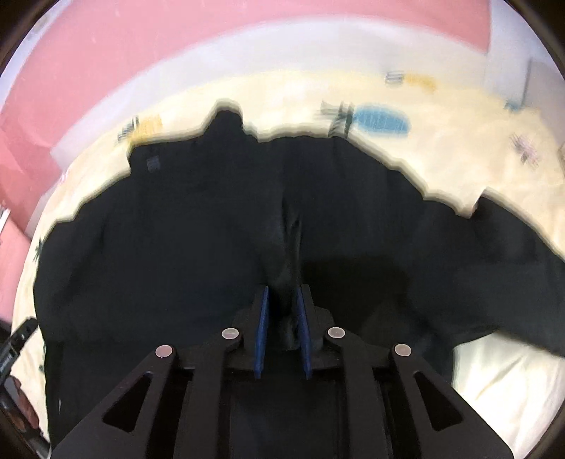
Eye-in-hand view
> Compare the depth of the sheet at [459, 159] and point [369, 309]; which is closer to the camera?
1: point [369, 309]
2: the sheet at [459, 159]
1
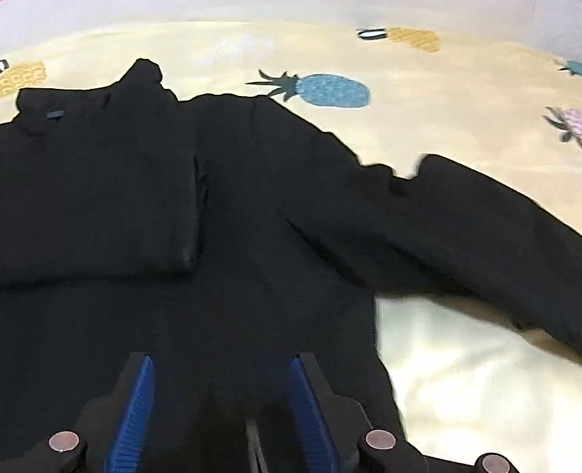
> Compare the depth of the pineapple-print sheet at [514, 398] and point [488, 29]; which is closer to the camera?
1: point [488, 29]
2: the pineapple-print sheet at [514, 398]
2
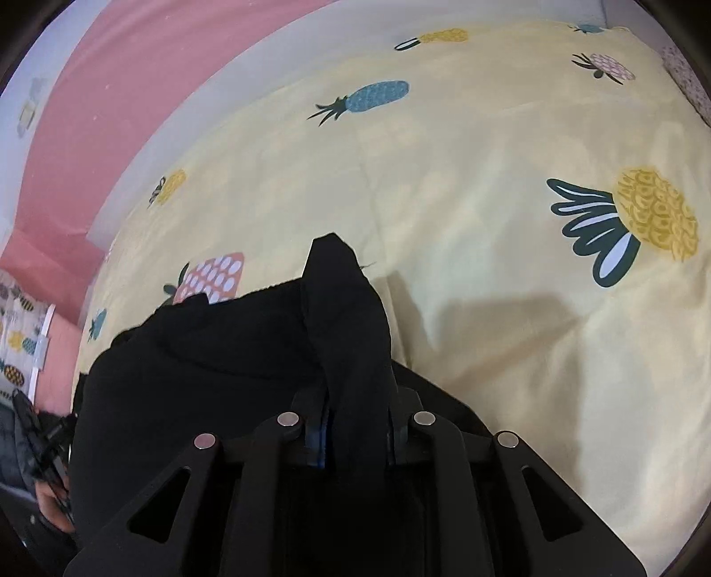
> Compare the depth of the bedsheet at [467, 178] and point [474, 101]; which is closer to the camera?
1: the bedsheet at [467, 178]
2: point [474, 101]
1
